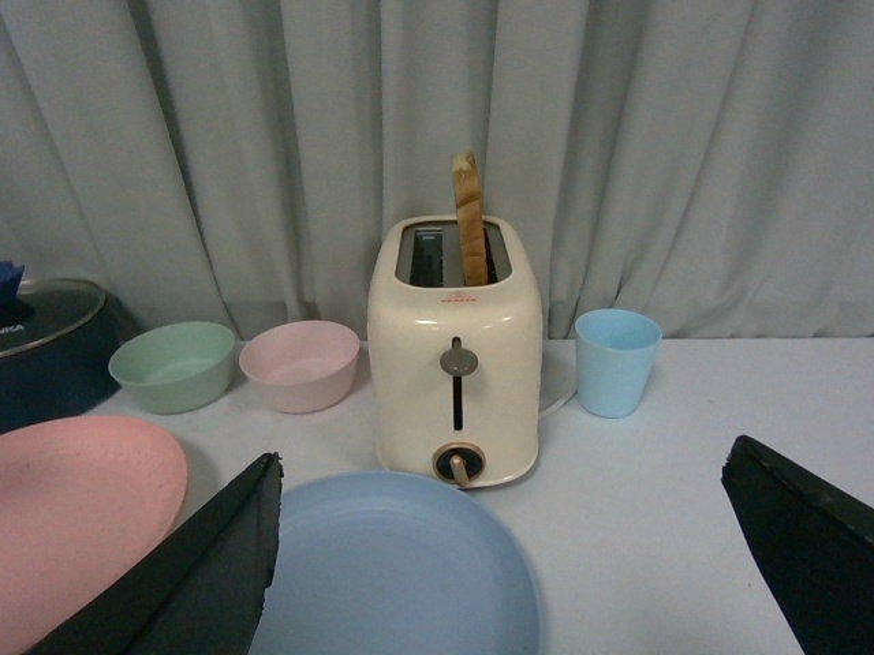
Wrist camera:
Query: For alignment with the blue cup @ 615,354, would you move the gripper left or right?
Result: Right
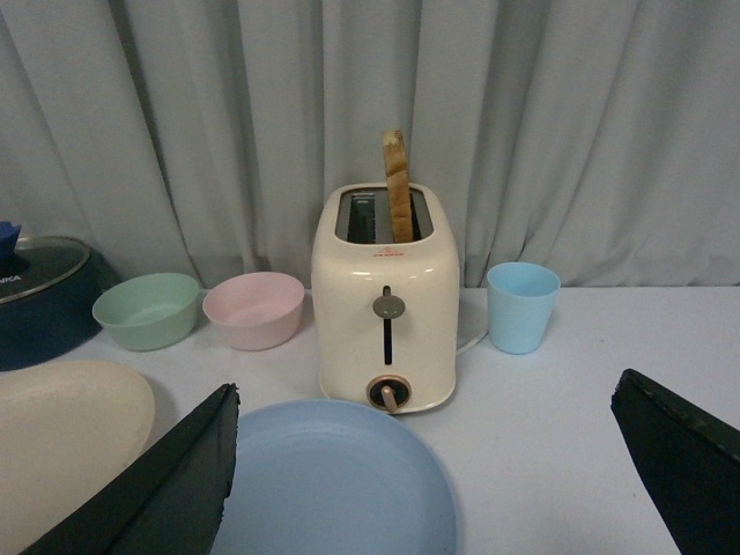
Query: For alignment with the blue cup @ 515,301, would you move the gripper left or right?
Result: Right
